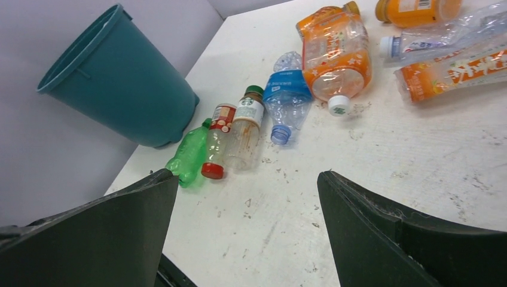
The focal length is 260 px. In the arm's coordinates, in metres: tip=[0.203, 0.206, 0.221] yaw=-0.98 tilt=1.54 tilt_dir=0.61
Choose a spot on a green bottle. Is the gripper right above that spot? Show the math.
Green bottle: pixel (183, 164)
Going straight down, the gripper lands at: (353, 259)
Error right in the picture ~ -0.255 m
Error up in the picture ~ 0.192 m
Picture right, in the arm's axes = (cos(yaw), sin(yaw)) = (cos(-0.98), sin(-0.98)) = (0.557, -0.830)
Picture up, in the arm's axes = (-sin(yaw), cos(yaw)) = (0.830, 0.557)
Move = error right * picture right + error up * picture up = -0.255 * (0.557, -0.830) + 0.192 * (0.830, 0.557) = (0.017, 0.319) m
Goal = tip + move = (0.203, 0.206) + (0.017, 0.319) = (0.220, 0.525) m
Distance to move = sqrt(0.017**2 + 0.319**2) = 0.319 m
Lined up (within 0.02 m)? 0.319 >= 0.02, so no
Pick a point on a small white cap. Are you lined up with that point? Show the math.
Small white cap: pixel (338, 103)
Going straight down, the gripper lands at: (353, 259)
Error right in the picture ~ 0.039 m (measured parallel to the ground, though from here the point appears left of the landing spot)
Error up in the picture ~ 0.194 m
Picture right, in the arm's axes = (cos(yaw), sin(yaw)) = (cos(-0.98), sin(-0.98)) = (0.557, -0.830)
Picture up, in the arm's axes = (-sin(yaw), cos(yaw)) = (0.830, 0.557)
Move = error right * picture right + error up * picture up = 0.039 * (0.557, -0.830) + 0.194 * (0.830, 0.557) = (0.183, 0.076) m
Goal = tip + move = (0.203, 0.206) + (0.183, 0.076) = (0.386, 0.282) m
Distance to move = sqrt(0.183**2 + 0.076**2) = 0.198 m
Lined up (within 0.02 m)? 0.198 >= 0.02, so no
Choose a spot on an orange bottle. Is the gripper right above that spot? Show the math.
Orange bottle: pixel (409, 13)
Going straight down, the gripper lands at: (353, 259)
Error right in the picture ~ 0.176 m
Error up in the picture ~ 0.325 m
Picture right, in the arm's axes = (cos(yaw), sin(yaw)) = (cos(-0.98), sin(-0.98)) = (0.557, -0.830)
Picture up, in the arm's axes = (-sin(yaw), cos(yaw)) = (0.830, 0.557)
Move = error right * picture right + error up * picture up = 0.176 * (0.557, -0.830) + 0.325 * (0.830, 0.557) = (0.368, 0.035) m
Goal = tip + move = (0.203, 0.206) + (0.368, 0.035) = (0.571, 0.241) m
Distance to move = sqrt(0.368**2 + 0.035**2) = 0.370 m
Lined up (within 0.02 m)? 0.370 >= 0.02, so no
